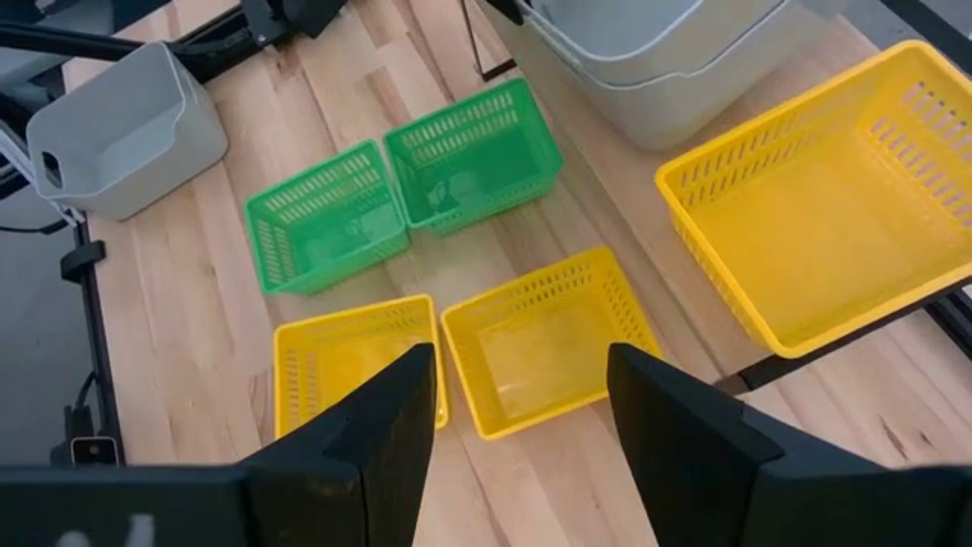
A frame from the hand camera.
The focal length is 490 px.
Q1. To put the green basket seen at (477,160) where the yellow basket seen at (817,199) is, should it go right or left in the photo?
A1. right

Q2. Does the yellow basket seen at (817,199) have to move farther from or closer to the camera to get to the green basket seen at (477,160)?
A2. farther

